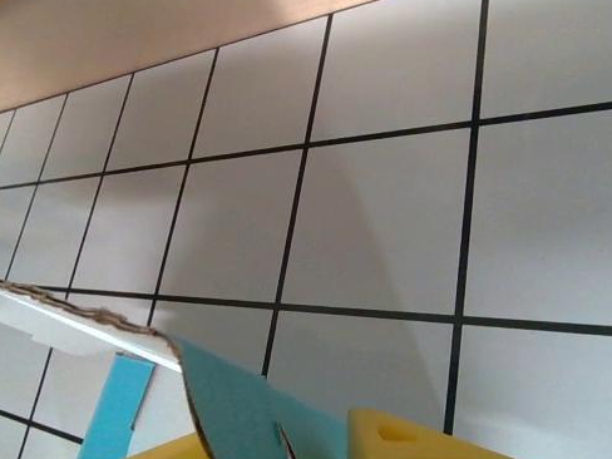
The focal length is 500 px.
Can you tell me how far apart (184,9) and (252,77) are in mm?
69

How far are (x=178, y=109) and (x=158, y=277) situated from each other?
0.136m

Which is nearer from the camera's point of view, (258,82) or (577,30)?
(577,30)

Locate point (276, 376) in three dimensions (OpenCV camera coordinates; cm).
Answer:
(-1.6, 7.8, 25.8)

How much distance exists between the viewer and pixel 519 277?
21.5 centimetres

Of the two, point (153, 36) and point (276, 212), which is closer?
point (276, 212)

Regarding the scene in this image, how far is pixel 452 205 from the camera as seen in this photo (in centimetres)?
24.3

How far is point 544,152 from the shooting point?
22.9 centimetres

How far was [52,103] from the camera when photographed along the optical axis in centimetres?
50.3

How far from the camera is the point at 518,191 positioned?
0.229 meters

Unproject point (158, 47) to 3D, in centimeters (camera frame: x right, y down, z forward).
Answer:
(-11.8, -14.6, 40.1)

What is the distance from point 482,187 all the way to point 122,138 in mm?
301

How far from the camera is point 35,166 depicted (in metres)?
0.476

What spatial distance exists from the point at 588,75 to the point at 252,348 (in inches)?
8.41

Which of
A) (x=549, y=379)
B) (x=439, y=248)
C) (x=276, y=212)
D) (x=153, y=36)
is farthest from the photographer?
(x=153, y=36)

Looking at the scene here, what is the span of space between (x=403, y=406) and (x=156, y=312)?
0.580ft

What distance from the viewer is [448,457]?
0.069 metres

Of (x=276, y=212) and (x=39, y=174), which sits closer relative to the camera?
(x=276, y=212)

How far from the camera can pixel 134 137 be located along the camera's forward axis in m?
0.405

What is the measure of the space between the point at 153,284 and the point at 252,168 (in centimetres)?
10.3

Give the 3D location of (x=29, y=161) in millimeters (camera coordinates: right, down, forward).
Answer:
(-275, -68, 488)

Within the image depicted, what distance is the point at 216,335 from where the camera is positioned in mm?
289

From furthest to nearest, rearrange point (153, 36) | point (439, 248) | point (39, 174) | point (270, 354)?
point (39, 174), point (153, 36), point (270, 354), point (439, 248)
